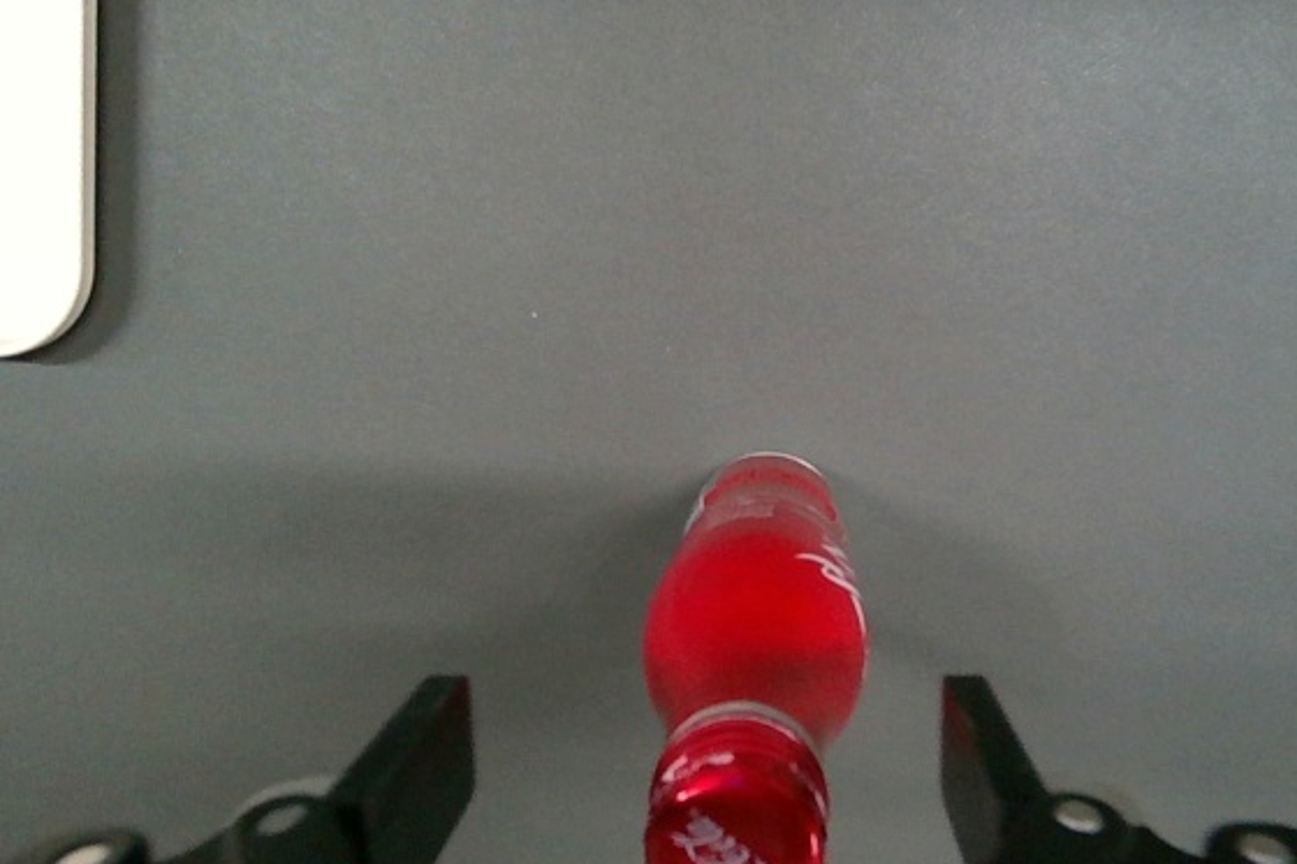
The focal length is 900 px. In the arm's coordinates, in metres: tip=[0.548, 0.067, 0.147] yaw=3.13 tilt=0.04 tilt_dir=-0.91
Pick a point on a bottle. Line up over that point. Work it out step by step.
Bottle: pixel (753, 640)
Where the gripper would land: (696, 698)
Offset right in the picture ≈ 0.010 m
Offset up in the picture ≈ 0.002 m
Picture right, in the arm's axes = (cos(yaw), sin(yaw)) = (cos(3.13), sin(3.13)) = (-1.000, 0.012)
Picture up, in the arm's axes = (-sin(yaw), cos(yaw)) = (-0.012, -1.000)
Move = offset right × picture right + offset up × picture up = 0.010 × (-1.000, 0.012) + 0.002 × (-0.012, -1.000) = (-0.010, -0.002) m
Target = tip + move = (0.548, 0.067) + (-0.010, -0.002) = (0.538, 0.065) m
Length of the move = √((-0.010)² + (-0.002)²) = 0.010 m
Lined up before moving (within 0.02 m)? 0.010 < 0.02, so yes
